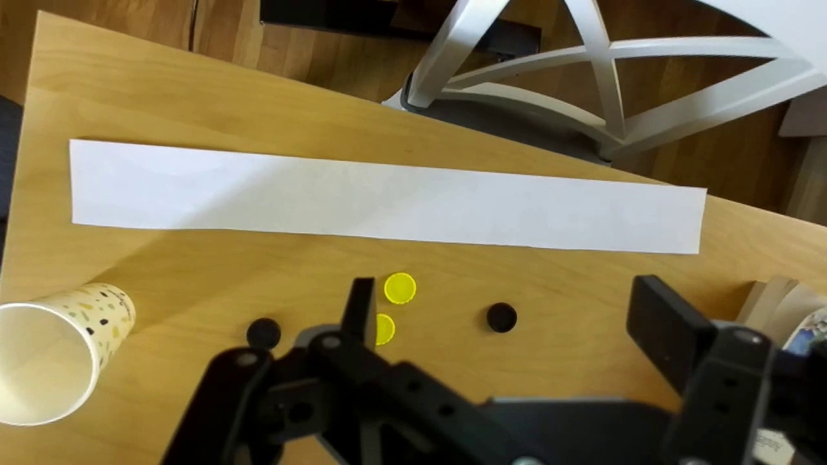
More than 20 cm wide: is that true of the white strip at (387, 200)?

nope

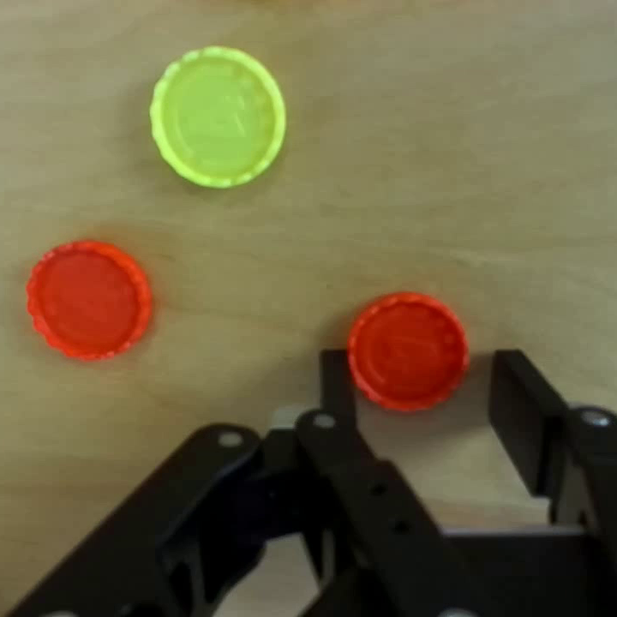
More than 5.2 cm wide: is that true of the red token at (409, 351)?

nope

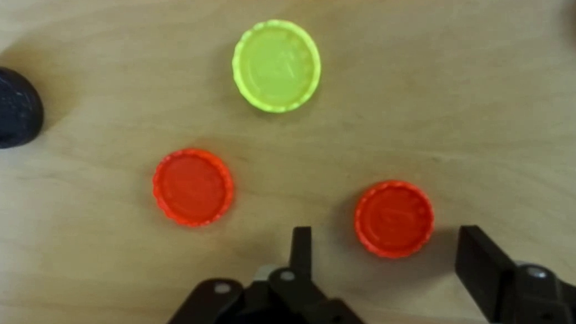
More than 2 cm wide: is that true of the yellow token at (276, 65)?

yep

